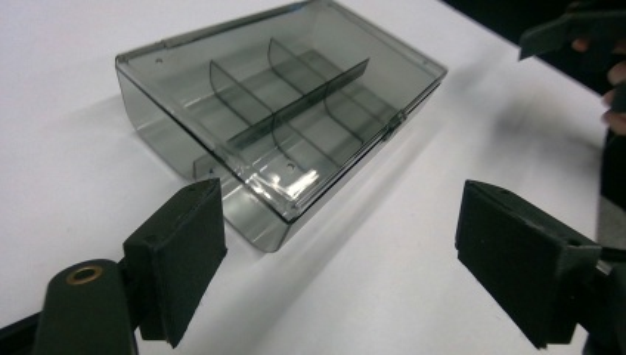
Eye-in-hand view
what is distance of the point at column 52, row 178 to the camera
It's roughly 16.5 cm from the lens.
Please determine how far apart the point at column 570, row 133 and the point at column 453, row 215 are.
Around 23.8 cm.
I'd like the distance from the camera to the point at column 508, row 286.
Roughly 7.6 cm from the viewpoint.
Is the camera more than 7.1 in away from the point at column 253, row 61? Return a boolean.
true
